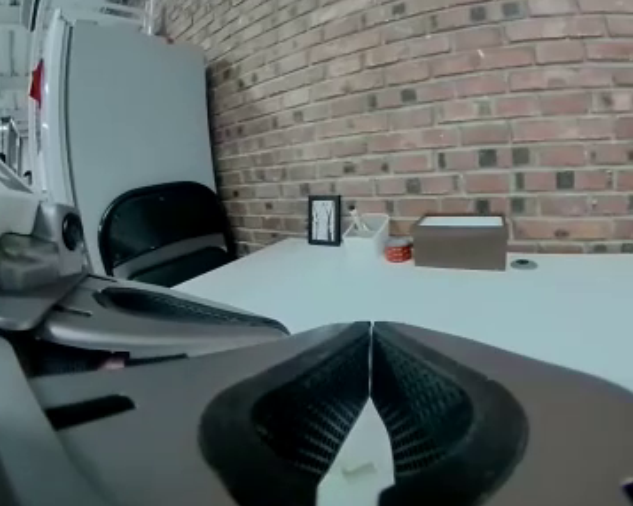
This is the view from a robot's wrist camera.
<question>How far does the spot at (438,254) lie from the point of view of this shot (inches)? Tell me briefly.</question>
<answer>20.8 in, roughly.</answer>
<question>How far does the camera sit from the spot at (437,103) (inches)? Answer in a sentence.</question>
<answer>The spot at (437,103) sits about 20.4 in away.</answer>
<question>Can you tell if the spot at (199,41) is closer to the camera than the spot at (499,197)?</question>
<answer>nope</answer>
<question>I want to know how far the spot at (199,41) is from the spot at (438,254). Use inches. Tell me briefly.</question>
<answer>Just about 50.8 in.</answer>
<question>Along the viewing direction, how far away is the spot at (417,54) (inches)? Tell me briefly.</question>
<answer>Approximately 19.6 in.</answer>
